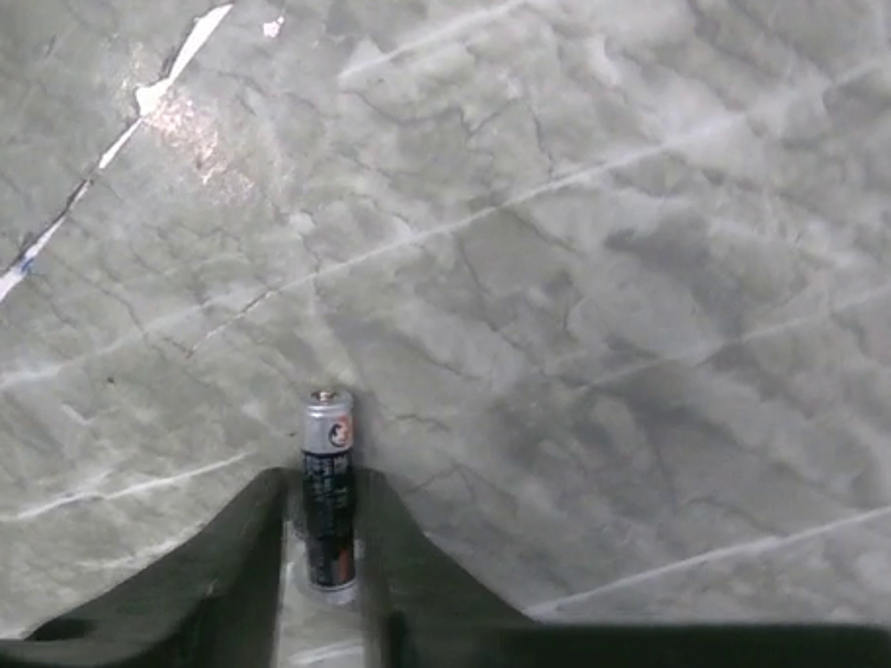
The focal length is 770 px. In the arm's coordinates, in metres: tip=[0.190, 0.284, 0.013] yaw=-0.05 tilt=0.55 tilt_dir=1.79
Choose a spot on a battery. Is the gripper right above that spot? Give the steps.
Battery: at (327, 444)
Where the gripper would land: (321, 487)
Error right in the image ≈ 0.002 m
Error up in the image ≈ 0.010 m
Image right, in the arm's axes = (cos(yaw), sin(yaw)) = (cos(-0.05), sin(-0.05)) = (0.999, -0.050)
Image up, in the arm's axes = (-sin(yaw), cos(yaw)) = (0.050, 0.999)
Move = error right · image right + error up · image up = 0.002 · (0.999, -0.050) + 0.010 · (0.050, 0.999) = (0.002, 0.010) m
New position = tip + move = (0.190, 0.284) + (0.002, 0.010) = (0.192, 0.294) m
Distance to move = √(0.002² + 0.010²) = 0.010 m
Lined up (within 0.02 m)? 0.010 < 0.02, so yes
